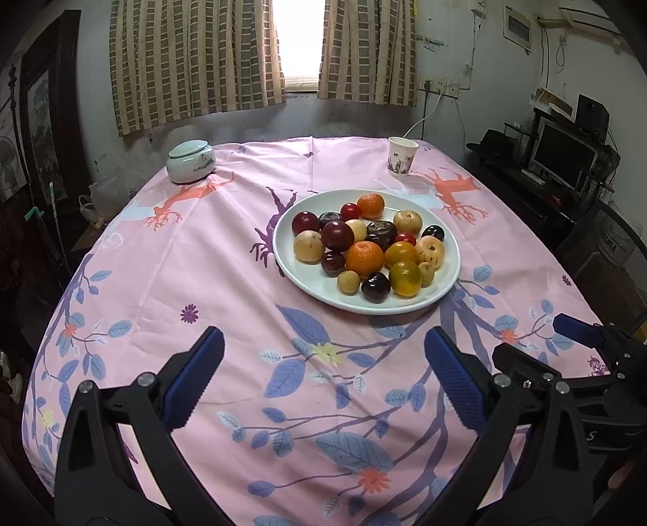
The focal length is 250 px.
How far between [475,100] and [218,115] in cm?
140.1

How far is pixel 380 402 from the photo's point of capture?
195 mm

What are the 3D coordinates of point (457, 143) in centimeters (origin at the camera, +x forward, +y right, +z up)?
(118.3, 77.5, 65.6)

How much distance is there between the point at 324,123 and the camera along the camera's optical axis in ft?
3.64

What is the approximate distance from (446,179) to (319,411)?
21.65 inches

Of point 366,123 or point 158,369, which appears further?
point 366,123

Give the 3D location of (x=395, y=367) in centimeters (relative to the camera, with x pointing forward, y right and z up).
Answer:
(22.3, 7.2, -11.0)

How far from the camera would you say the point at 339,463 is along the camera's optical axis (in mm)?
149

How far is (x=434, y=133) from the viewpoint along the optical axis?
114.7cm

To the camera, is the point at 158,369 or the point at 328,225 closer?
the point at 158,369

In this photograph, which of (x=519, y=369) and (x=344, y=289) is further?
(x=344, y=289)

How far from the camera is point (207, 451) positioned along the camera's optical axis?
0.15m

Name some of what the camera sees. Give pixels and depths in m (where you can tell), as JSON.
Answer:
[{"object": "pink leaf-patterned cloth", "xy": [227, 259], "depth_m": 0.331}, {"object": "paper cup", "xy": [401, 156], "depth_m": 0.507}, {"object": "lidded white ceramic jar", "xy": [190, 160], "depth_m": 0.506}, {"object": "white oval plate", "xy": [447, 283], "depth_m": 0.266}, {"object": "monitor", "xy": [562, 154]}]

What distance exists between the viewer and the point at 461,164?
126.6 centimetres

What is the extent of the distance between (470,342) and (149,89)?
144.7 centimetres

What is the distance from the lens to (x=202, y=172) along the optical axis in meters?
0.54

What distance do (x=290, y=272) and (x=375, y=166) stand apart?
43.1cm

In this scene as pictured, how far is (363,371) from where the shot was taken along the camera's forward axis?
22.2 centimetres
